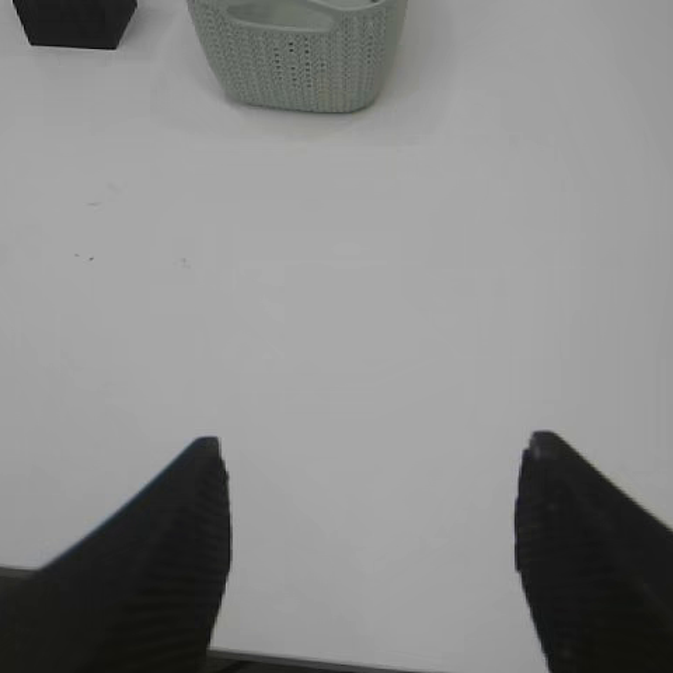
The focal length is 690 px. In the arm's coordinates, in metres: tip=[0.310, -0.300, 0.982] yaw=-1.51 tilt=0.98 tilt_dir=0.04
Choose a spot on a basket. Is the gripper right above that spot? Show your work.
Basket: pixel (297, 56)
Spot straight below the gripper: (345, 627)
Error right in the image ~ -0.036 m
Error up in the image ~ 0.354 m
Image right, in the arm's axes = (cos(yaw), sin(yaw)) = (cos(-1.51), sin(-1.51)) = (0.061, -0.998)
Image up, in the arm's axes = (-sin(yaw), cos(yaw)) = (0.998, 0.061)
Move = error right * image right + error up * image up = -0.036 * (0.061, -0.998) + 0.354 * (0.998, 0.061) = (0.351, 0.058) m
Target = tip + move = (0.310, -0.300) + (0.351, 0.058) = (0.661, -0.242) m
Distance to move = sqrt(0.351**2 + 0.058**2) = 0.356 m
Lined up (within 0.02 m)? 0.356 >= 0.02, so no
